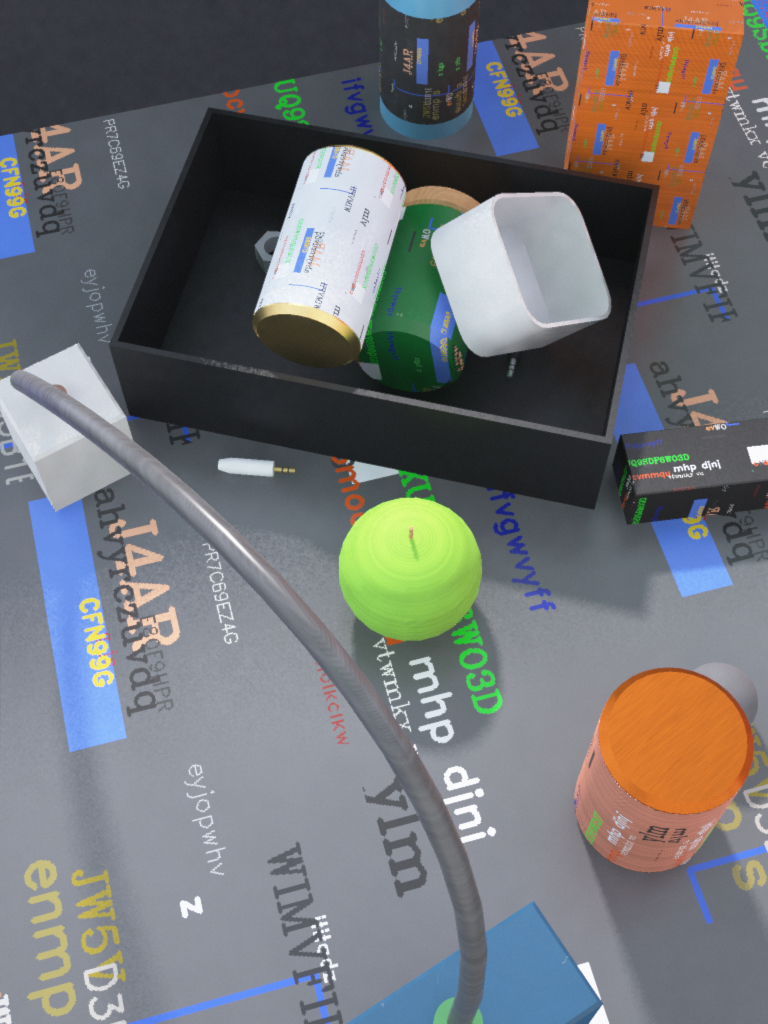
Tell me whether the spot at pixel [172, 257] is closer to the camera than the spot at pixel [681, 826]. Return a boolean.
False

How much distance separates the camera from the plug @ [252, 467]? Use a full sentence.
The depth of the plug @ [252, 467] is 853 millimetres.

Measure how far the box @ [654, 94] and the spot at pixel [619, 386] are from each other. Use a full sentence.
The distance of the box @ [654, 94] from the spot at pixel [619, 386] is about 196 millimetres.

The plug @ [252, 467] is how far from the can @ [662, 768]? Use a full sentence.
The segment joining the can @ [662, 768] and the plug @ [252, 467] has a length of 328 millimetres.

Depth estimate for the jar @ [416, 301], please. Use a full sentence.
From where the picture was taken, the jar @ [416, 301] is about 832 millimetres away.

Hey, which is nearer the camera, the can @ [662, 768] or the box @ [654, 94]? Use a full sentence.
Of the can @ [662, 768] and the box @ [654, 94], the one in front from the camera's view is the can.

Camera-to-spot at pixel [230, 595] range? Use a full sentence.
The range from the camera to the spot at pixel [230, 595] is 820 millimetres.

